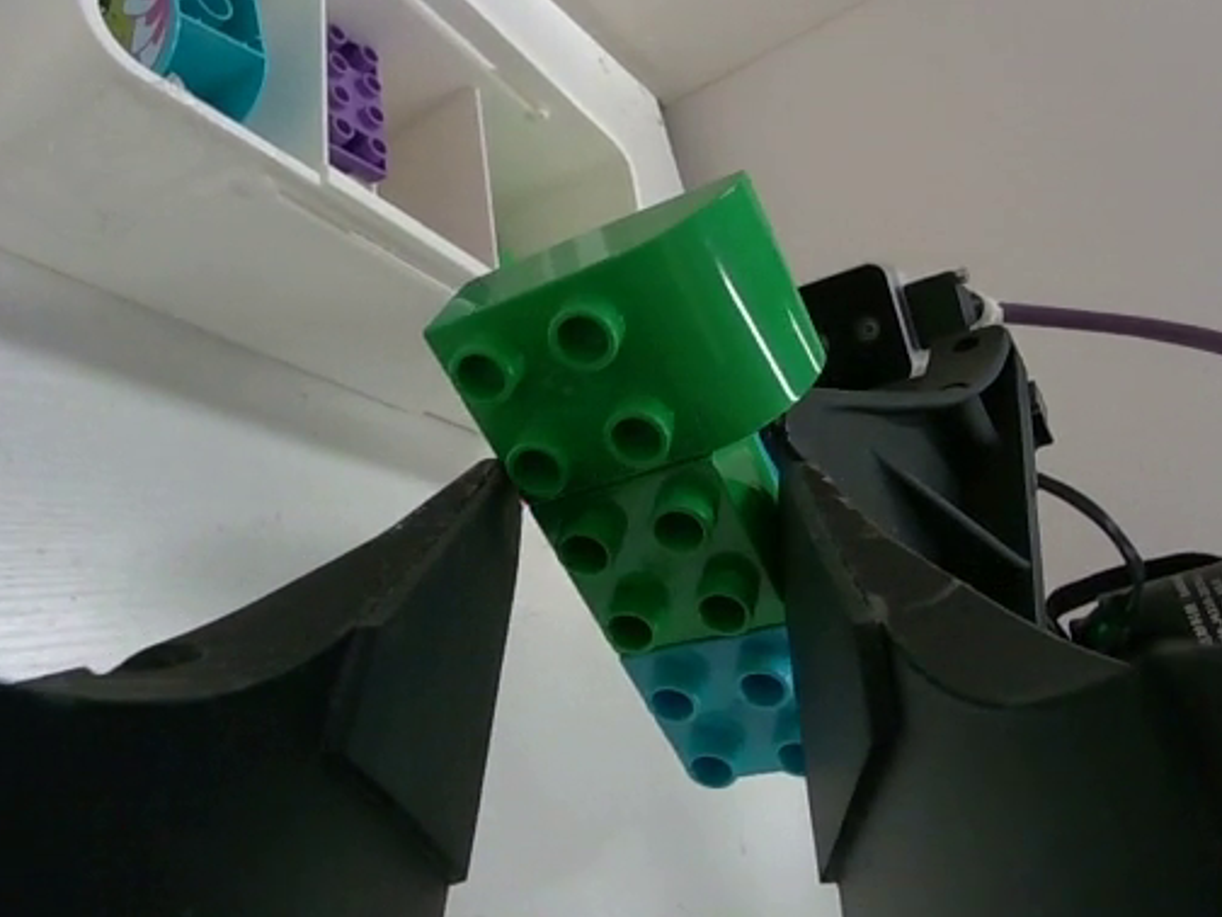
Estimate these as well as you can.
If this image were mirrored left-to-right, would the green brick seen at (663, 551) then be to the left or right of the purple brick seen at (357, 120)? left
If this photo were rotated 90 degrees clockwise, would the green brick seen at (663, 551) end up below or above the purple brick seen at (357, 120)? below
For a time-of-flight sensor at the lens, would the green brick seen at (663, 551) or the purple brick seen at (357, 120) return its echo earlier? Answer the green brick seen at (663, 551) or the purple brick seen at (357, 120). the green brick
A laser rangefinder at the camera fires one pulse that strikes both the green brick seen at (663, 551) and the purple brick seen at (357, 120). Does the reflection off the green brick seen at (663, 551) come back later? no
